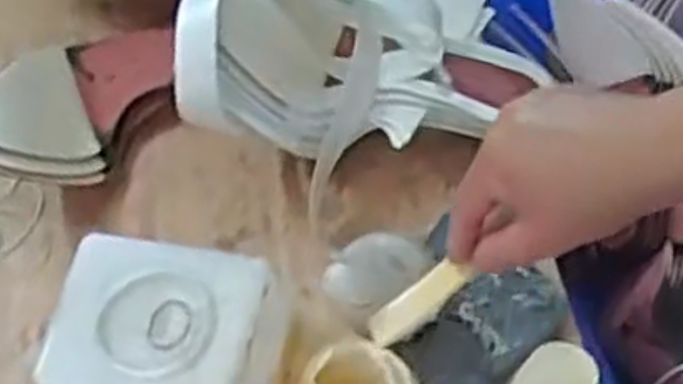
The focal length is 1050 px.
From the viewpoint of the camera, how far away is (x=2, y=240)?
2.548 ft

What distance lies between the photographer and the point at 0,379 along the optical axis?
0.729 meters

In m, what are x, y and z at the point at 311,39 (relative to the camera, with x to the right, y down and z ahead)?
(-0.019, -0.103, 0.723)

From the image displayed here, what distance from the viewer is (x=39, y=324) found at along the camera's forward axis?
746 millimetres

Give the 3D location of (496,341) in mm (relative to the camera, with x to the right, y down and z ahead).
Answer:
(101, 98, 682)

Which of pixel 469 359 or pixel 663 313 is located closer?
pixel 469 359

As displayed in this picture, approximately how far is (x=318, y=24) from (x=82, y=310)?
254 mm

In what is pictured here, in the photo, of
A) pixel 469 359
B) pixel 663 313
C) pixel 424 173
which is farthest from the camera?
pixel 663 313

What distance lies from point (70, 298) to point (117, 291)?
0.025 m

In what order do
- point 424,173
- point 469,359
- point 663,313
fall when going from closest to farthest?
point 469,359 → point 424,173 → point 663,313

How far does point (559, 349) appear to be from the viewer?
0.676 m

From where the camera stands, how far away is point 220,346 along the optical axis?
1.912 ft

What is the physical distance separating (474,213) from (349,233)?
23.6 centimetres

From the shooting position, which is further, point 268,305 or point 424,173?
point 424,173

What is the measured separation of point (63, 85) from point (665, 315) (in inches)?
20.24

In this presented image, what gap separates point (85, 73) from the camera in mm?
801

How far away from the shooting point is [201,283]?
60.7 cm

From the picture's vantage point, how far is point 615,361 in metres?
0.861

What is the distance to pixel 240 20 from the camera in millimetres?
671

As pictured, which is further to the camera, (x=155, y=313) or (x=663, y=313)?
(x=663, y=313)

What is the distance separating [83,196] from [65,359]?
203mm

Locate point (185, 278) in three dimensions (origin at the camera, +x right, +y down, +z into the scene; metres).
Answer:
(-0.087, 0.049, 0.609)

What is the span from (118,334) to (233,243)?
0.614 feet
